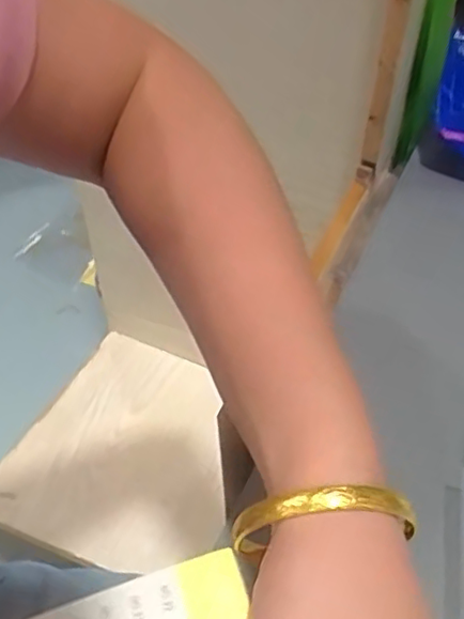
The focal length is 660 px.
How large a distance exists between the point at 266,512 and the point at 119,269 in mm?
772

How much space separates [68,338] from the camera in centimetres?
146.8

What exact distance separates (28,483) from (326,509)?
662 mm

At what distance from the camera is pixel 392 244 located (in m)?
0.549

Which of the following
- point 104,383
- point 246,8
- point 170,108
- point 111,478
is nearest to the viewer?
point 170,108

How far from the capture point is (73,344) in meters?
1.469

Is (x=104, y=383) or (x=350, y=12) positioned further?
(x=104, y=383)

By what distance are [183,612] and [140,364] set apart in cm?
73.7

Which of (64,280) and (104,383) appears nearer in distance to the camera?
(104,383)

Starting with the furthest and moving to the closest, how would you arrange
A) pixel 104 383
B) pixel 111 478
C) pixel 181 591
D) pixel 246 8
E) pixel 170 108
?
pixel 104 383
pixel 111 478
pixel 246 8
pixel 170 108
pixel 181 591

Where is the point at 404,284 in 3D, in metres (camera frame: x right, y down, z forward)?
(0.141, -0.019, 0.538)

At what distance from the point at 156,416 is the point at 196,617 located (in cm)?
66.0

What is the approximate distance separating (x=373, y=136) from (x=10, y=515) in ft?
1.820

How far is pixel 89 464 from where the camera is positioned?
795mm

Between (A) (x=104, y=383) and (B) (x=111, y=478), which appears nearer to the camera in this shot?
(B) (x=111, y=478)

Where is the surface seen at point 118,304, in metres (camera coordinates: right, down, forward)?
(-0.157, -0.004, 0.942)

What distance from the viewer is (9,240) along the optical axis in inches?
64.73

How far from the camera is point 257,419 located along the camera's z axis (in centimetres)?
22.3

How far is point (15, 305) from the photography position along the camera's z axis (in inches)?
61.61

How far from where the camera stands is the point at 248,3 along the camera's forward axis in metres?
0.575

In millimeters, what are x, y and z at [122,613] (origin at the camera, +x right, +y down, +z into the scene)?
(-35, 98, 206)

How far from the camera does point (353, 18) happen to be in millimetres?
511

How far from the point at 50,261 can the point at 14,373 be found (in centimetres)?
27.4
